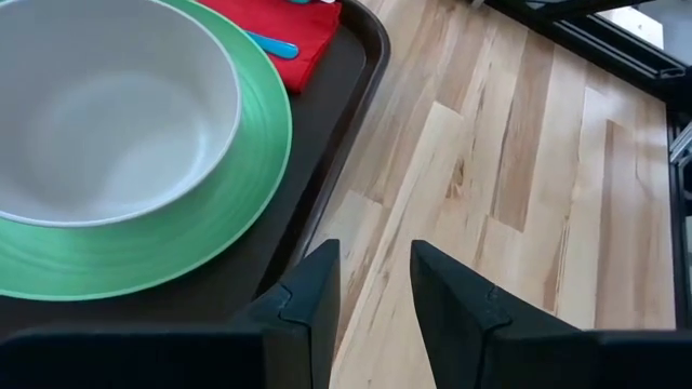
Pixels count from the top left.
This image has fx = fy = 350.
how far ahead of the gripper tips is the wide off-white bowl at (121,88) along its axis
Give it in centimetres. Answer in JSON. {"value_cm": 18.3}
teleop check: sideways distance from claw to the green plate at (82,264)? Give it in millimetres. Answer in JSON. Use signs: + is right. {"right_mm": -184}
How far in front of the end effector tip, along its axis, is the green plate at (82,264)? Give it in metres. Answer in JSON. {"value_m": 0.100}
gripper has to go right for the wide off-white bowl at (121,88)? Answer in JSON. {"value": false}
